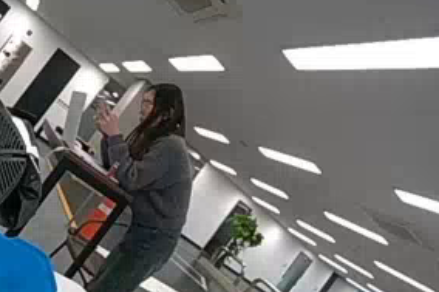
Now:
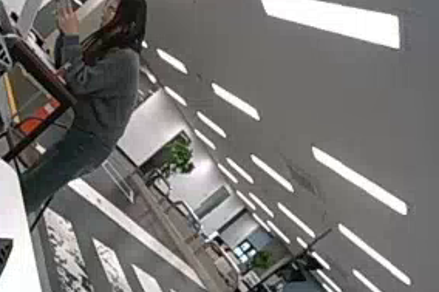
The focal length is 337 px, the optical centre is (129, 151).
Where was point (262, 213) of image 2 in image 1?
[357, 276]
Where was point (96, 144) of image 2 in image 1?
[161, 238]
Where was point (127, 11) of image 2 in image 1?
[163, 100]
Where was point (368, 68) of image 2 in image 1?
[432, 94]
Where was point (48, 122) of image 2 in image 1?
[109, 224]
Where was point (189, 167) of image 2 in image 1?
[257, 238]
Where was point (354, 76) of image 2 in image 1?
[417, 106]
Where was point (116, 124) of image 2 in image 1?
[177, 213]
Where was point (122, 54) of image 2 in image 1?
[168, 142]
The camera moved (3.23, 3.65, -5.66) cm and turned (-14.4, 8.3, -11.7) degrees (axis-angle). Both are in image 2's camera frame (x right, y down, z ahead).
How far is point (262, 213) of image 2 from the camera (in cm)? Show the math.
Match in image 1: (357, 276)
Lens distortion: small
With the camera's turn undone = (357, 276) rotated by (14.4, -8.3, 11.7) degrees = (262, 213)
Shift in x = 262 - 262 = 0 px, too small to triangulate
Depth ≈ 761.3 cm
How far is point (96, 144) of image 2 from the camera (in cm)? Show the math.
Match in image 1: (161, 238)
Lens distortion: small
With the camera's turn undone = (161, 238) rotated by (14.4, -8.3, 11.7) degrees = (103, 151)
Shift in x = 103 - 96 = 7 px, too small to triangulate
Depth ≈ 162.5 cm
